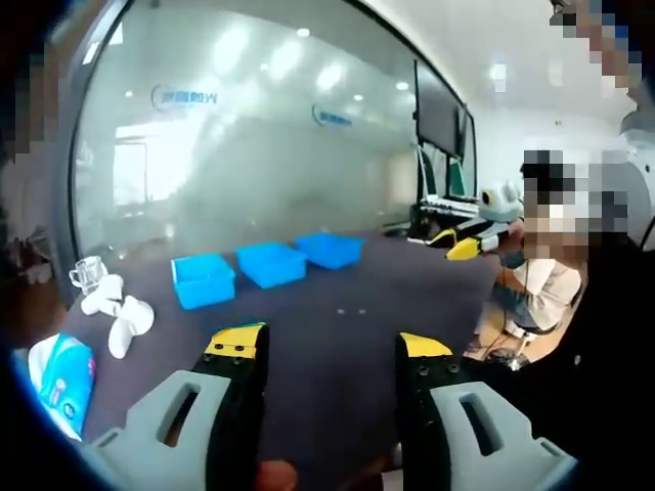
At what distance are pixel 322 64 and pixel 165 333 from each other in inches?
43.64

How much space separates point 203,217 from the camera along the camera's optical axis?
0.605 metres

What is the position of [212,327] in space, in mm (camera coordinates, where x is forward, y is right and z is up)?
(273, -186, -137)

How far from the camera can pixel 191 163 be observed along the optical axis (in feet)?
1.774

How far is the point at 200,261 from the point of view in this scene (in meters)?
0.438

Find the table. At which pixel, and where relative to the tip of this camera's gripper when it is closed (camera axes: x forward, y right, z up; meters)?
(339, 347), offset (0.135, 0.009, -0.093)

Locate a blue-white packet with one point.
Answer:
[61, 381]

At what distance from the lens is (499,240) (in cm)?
29.5

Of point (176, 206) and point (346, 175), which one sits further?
point (346, 175)

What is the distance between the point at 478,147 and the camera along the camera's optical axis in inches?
111.04

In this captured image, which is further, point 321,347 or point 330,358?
point 321,347

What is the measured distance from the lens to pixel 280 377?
200 millimetres

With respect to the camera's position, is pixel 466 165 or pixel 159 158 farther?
pixel 466 165

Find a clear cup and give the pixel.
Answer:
(87, 273)

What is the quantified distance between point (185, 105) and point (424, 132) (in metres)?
0.856

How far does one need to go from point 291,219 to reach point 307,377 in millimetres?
694

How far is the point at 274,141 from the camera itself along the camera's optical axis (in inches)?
28.58

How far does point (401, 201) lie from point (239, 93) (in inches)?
45.72

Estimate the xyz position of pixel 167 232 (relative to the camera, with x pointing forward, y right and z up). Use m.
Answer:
(0.528, -0.516, 0.015)

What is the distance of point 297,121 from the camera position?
768 millimetres
